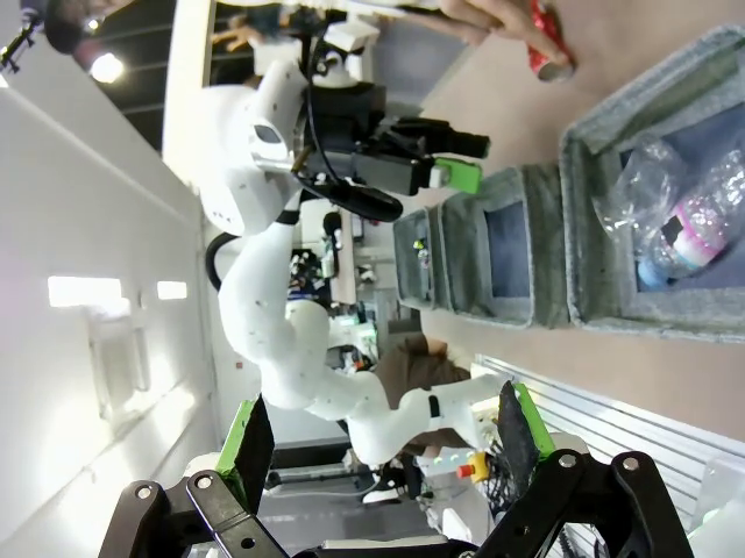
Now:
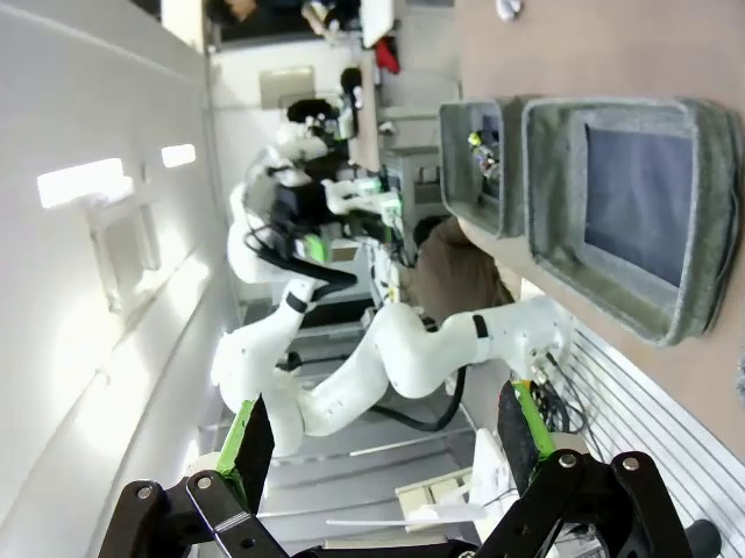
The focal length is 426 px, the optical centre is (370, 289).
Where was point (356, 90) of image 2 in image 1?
[337, 232]
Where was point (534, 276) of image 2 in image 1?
[468, 342]
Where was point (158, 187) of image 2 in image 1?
[152, 315]
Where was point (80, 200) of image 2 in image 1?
[83, 308]
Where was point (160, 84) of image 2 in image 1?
[159, 218]
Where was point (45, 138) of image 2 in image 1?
[58, 244]
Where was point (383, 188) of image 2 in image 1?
[360, 322]
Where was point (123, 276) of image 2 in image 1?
[115, 389]
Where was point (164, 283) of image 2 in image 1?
[152, 406]
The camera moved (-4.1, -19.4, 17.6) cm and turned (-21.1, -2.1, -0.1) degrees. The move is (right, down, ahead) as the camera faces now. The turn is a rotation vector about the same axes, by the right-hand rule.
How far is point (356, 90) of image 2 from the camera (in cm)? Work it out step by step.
Match in image 1: (337, 232)
Lens distortion: too large to triangulate
Depth: about 226.1 cm
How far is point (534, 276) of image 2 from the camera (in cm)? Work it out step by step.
Match in image 1: (468, 342)
Lens distortion: too large to triangulate
Depth: about 70.5 cm
